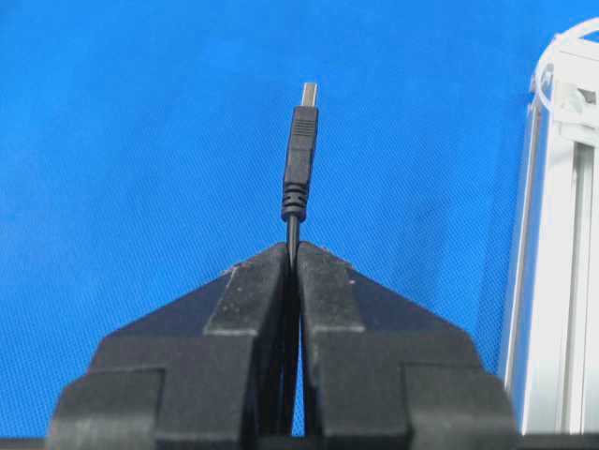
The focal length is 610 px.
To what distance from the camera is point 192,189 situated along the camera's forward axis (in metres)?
0.25

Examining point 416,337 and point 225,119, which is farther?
point 225,119

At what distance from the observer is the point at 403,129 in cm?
26.3

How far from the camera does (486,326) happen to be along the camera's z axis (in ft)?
0.73

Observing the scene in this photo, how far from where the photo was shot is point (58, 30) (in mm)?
282

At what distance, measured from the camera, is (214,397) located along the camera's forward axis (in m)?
0.08

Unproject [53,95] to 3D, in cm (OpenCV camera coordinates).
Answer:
(-10.5, -6.0, 26.5)

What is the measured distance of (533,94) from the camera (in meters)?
0.28

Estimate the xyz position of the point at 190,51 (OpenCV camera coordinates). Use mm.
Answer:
(-48, -84, 280)

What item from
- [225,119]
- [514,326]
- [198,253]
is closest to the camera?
[514,326]

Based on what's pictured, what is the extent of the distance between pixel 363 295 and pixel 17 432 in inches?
5.71

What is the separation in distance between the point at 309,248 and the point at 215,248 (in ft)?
0.32

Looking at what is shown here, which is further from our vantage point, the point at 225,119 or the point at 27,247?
the point at 225,119

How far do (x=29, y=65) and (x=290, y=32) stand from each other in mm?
119

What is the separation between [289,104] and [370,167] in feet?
0.15

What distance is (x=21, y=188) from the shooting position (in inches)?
9.54

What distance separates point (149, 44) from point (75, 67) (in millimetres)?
35

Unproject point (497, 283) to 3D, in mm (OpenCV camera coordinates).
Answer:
(77, 19, 231)

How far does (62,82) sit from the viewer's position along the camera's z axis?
10.56 inches

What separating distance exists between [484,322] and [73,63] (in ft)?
0.68

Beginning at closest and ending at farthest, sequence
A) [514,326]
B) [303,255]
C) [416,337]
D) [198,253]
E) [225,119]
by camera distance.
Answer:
[416,337] < [303,255] < [514,326] < [198,253] < [225,119]

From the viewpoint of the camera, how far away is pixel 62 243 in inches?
9.14

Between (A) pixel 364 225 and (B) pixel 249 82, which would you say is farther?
(B) pixel 249 82
